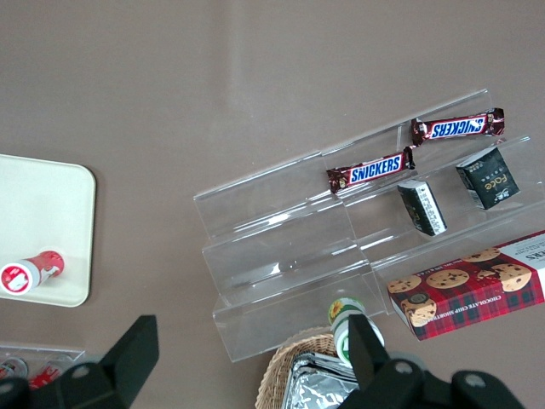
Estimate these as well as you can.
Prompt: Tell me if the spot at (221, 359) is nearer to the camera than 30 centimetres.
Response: no

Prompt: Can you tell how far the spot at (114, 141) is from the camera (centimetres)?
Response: approx. 57.3 centimetres

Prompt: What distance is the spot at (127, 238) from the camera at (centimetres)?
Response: approx. 59.3 centimetres

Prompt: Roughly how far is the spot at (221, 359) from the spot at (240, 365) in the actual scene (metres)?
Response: approx. 0.036 metres

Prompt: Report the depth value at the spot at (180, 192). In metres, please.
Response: approx. 0.582 metres

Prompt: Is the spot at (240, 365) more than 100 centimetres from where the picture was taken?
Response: no

